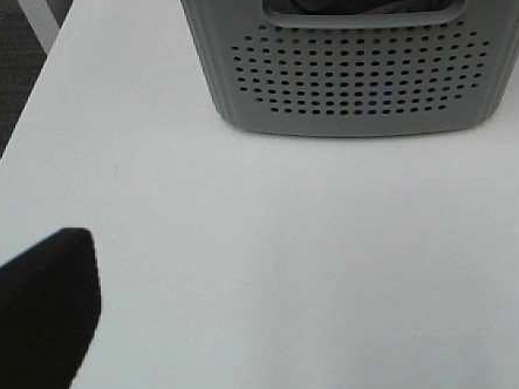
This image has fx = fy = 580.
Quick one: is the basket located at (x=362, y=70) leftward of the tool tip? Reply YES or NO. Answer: NO
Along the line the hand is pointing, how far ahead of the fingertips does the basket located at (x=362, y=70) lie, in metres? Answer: about 0.267 metres
